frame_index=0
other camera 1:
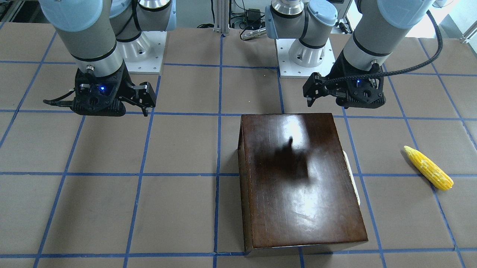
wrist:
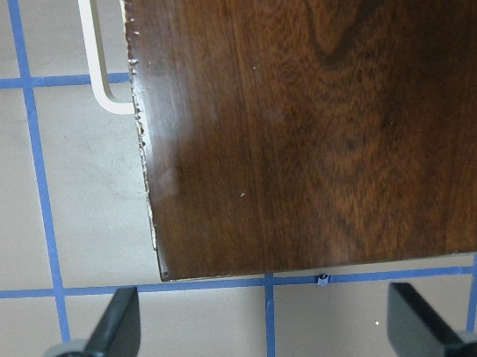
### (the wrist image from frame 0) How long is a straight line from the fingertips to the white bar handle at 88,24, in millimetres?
197 mm

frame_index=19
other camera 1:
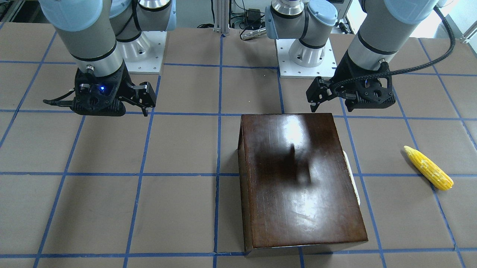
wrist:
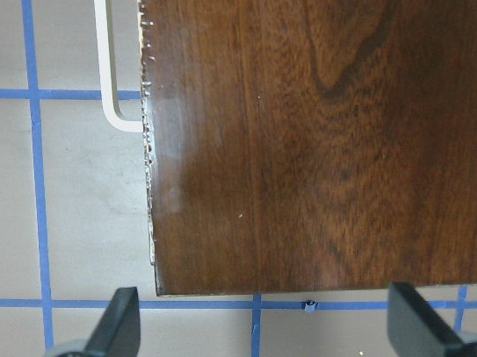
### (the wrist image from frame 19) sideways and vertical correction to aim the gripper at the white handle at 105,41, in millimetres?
left by 96 mm / up by 115 mm

